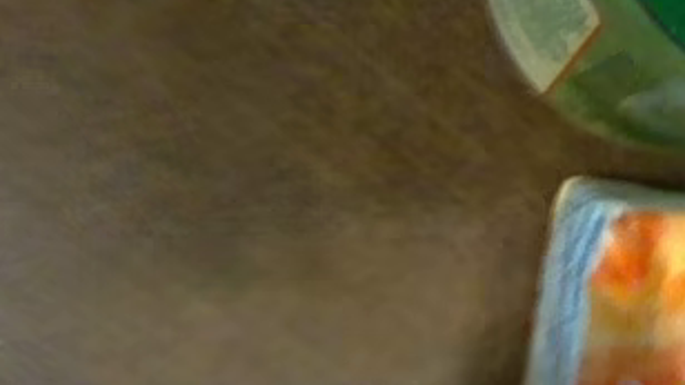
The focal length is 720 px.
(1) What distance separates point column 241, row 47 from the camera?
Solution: 5.0 inches
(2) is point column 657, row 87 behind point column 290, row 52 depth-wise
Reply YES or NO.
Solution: NO
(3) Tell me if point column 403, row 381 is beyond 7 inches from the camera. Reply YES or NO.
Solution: NO
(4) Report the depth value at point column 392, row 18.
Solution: 5.0 inches
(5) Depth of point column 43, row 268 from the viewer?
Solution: 5.2 inches
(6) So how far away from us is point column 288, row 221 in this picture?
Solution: 5.0 inches
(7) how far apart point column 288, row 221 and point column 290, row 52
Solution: 1.1 inches
